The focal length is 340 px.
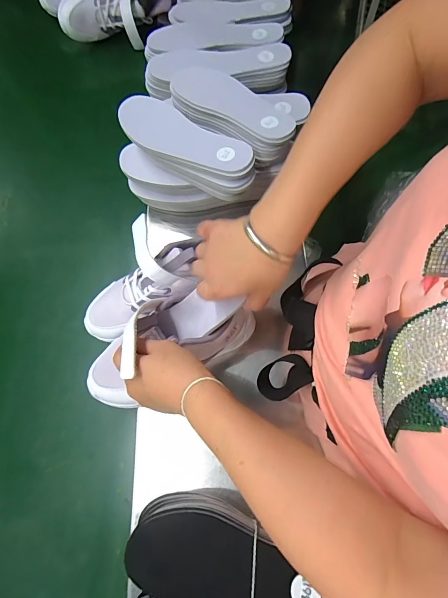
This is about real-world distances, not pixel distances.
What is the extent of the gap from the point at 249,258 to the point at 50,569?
1.384 feet

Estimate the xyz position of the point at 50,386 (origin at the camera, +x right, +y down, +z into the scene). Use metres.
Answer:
(-0.240, 0.121, 0.475)

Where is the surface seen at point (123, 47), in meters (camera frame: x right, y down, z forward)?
(-0.223, -0.560, 0.730)

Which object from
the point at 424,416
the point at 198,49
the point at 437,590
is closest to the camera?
the point at 424,416

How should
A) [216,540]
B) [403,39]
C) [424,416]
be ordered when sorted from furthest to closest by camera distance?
[216,540] → [403,39] → [424,416]

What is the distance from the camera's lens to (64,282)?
0.526 meters

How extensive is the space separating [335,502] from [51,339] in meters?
0.425

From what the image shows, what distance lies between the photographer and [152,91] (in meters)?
0.572

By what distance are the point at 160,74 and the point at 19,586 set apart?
0.718 meters

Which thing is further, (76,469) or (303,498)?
(76,469)

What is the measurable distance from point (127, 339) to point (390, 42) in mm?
323

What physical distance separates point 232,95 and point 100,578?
63.1 centimetres

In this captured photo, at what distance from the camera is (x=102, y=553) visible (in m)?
0.403

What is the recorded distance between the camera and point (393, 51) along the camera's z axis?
237 mm

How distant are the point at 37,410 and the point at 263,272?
0.380m

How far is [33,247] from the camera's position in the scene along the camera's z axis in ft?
1.817

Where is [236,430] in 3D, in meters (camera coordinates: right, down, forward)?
(0.010, 0.104, 0.272)

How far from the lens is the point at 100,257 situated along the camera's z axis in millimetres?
536

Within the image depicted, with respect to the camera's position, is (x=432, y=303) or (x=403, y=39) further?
(x=403, y=39)

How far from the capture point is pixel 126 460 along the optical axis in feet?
1.434

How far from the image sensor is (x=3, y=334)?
19.72 inches

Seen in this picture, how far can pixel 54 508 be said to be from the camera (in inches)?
16.59

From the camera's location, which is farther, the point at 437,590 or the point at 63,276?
the point at 63,276
